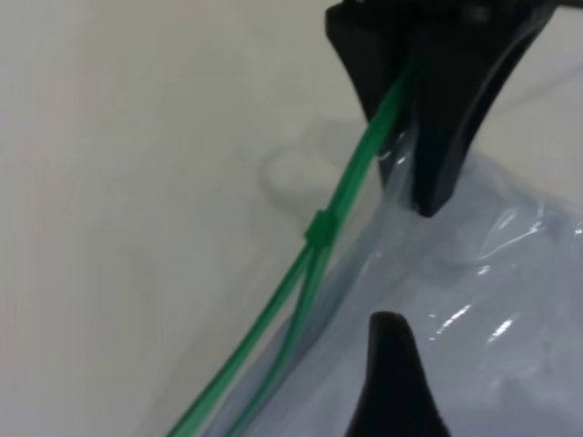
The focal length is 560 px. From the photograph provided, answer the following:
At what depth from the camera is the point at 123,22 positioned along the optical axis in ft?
1.411

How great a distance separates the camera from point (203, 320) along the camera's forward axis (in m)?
0.329

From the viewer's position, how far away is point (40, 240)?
37.7 centimetres

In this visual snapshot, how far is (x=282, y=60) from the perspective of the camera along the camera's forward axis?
0.383 m

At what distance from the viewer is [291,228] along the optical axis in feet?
1.106

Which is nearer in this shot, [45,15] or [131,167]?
[131,167]

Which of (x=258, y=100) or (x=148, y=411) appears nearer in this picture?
(x=148, y=411)

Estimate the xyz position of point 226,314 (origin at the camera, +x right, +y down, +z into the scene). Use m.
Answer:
(-0.042, 0.053, 0.327)

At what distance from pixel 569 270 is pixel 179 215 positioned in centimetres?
22.9

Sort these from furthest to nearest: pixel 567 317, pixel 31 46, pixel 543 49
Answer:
1. pixel 31 46
2. pixel 543 49
3. pixel 567 317

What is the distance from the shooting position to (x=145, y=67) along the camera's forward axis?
0.409m

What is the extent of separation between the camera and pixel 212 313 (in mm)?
329

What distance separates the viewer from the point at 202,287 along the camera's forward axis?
337mm

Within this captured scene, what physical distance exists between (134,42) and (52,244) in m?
0.162

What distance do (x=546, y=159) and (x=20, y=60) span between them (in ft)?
1.275

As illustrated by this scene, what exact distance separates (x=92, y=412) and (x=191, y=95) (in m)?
0.215

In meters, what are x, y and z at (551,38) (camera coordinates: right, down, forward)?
(0.154, -0.113, 0.342)

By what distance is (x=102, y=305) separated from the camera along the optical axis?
34.9cm

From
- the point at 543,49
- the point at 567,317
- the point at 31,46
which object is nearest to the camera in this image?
the point at 567,317

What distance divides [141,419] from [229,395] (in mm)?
51

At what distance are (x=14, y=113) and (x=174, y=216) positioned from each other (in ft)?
0.547

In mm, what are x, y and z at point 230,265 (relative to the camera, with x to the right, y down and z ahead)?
(-41, 25, 338)
